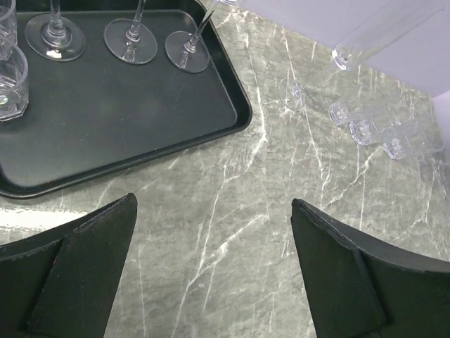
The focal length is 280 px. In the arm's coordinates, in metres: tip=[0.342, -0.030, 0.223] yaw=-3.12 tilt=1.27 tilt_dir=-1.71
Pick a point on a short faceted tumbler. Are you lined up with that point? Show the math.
Short faceted tumbler: at (13, 63)
Going straight down, the gripper lands at: (136, 239)
Offset right in the picture ≈ -0.156 m
Offset up in the picture ≈ 0.172 m
Picture right, in the arm's axes = (cos(yaw), sin(yaw)) = (cos(-3.12), sin(-3.12)) = (-1.000, -0.022)
Picture up, in the arm's axes = (-sin(yaw), cos(yaw)) = (0.022, -1.000)
Move = offset right × picture right + offset up × picture up = -0.156 × (-1.000, -0.022) + 0.172 × (0.022, -1.000) = (0.160, -0.169) m
Goal = tip + move = (0.342, -0.030) + (0.160, -0.169) = (0.502, -0.199) m
Length of the move = √(0.160² + (-0.169)²) = 0.233 m
Lined up (within 0.02 m)? 0.233 ≥ 0.02, so no
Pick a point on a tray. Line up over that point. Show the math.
Tray: at (103, 115)
Going straight down, the gripper lands at: (136, 239)
Offset right in the picture ≈ -0.059 m
Offset up in the picture ≈ 0.146 m
Picture right, in the arm's axes = (cos(yaw), sin(yaw)) = (cos(-3.12), sin(-3.12)) = (-1.000, -0.022)
Picture up, in the arm's axes = (-sin(yaw), cos(yaw)) = (0.022, -1.000)
Move = offset right × picture right + offset up × picture up = -0.059 × (-1.000, -0.022) + 0.146 × (0.022, -1.000) = (0.062, -0.145) m
Goal = tip + move = (0.342, -0.030) + (0.062, -0.145) = (0.404, -0.175) m
Length of the move = √(0.062² + (-0.145)²) = 0.158 m
Lined up before moving (within 0.02 m)? 0.158 ≥ 0.02, so no
